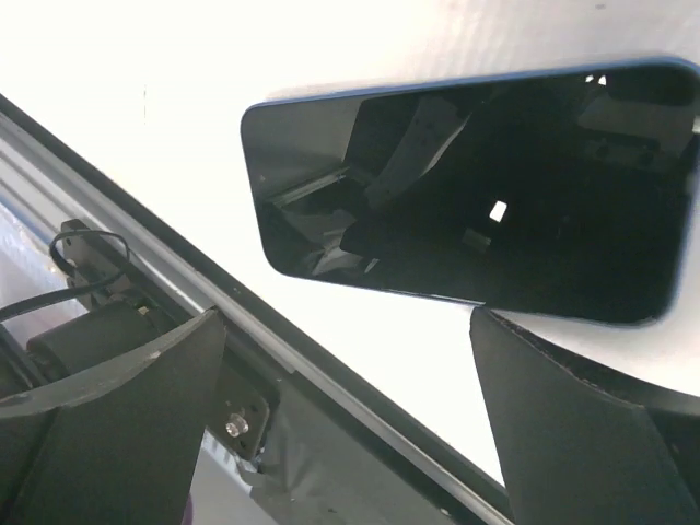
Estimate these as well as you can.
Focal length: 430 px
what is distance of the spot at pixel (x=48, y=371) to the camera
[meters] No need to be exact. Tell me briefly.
Looks like 0.22 meters.

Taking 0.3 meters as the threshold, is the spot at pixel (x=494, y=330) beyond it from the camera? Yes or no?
No

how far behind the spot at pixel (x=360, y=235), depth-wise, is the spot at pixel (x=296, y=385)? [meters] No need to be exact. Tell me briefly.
The spot at pixel (x=296, y=385) sits 0.06 meters further back.

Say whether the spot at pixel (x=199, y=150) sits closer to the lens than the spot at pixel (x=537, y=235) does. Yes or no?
No

